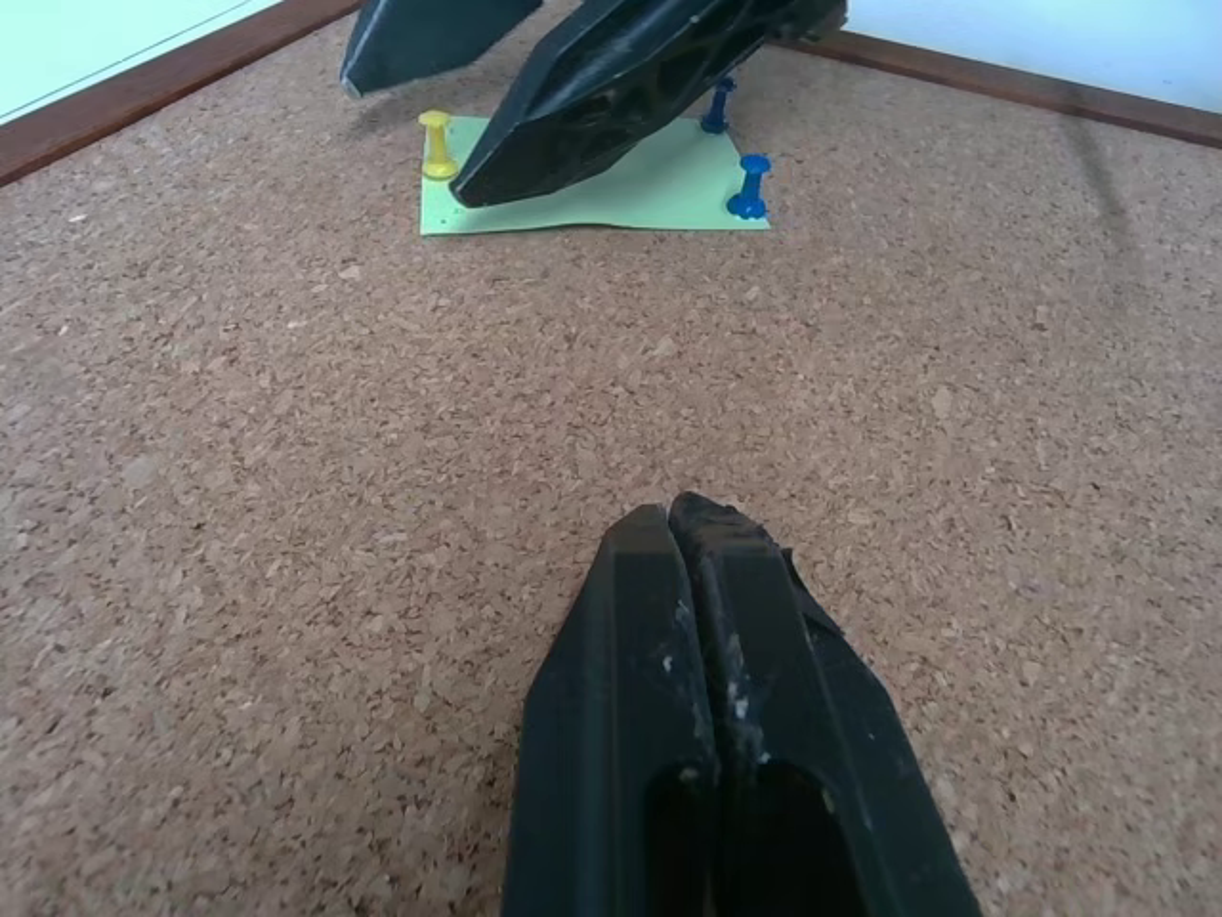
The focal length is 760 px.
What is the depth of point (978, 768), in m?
0.090
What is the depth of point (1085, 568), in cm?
11.0
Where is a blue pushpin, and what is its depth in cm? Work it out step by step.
Location: (751, 186)
Edges: (745, 220), (750, 155)
Apparent size = √((750 − 745)² + (220 − 155)²) = 65 px
Real size ≈ 1.3 cm
Distance from the camera = focal length × real size / apparent size = 760 × 1.3 / 65 = 15.2 cm
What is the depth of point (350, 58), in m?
0.168
